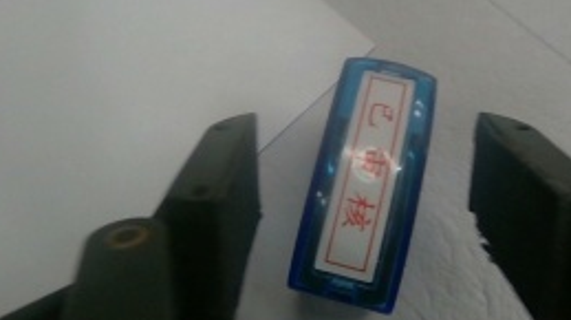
Please check if the blue case near (360, 204)'s width goes beyond 1.7 inches.
Answer: Nope.
Determine whether the paper near (29, 131) or the blue case near (360, 204) is closer to the camera. Reply in plain English.
Answer: Comparing the paper near (29, 131) and the blue case near (360, 204), the smaller distance from the camera belongs to the blue case.
Along its longest axis, how long is the blue case near (360, 204) in inches? Reply in plain English.
Answer: End to end, the blue case near (360, 204) spans about 1.8 inches.
